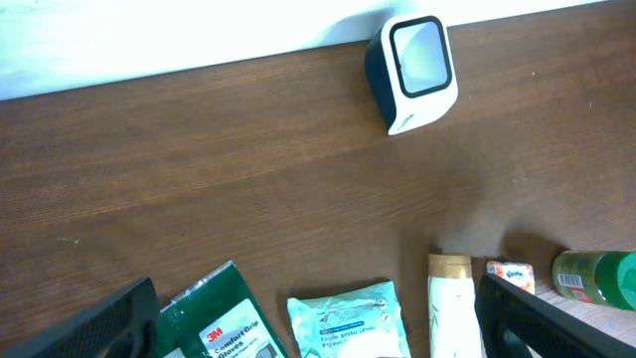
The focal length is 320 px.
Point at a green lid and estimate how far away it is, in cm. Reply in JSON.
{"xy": [614, 274], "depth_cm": 35.7}
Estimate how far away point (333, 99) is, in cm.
42.8
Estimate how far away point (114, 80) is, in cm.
37.7
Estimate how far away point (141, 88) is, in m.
0.382
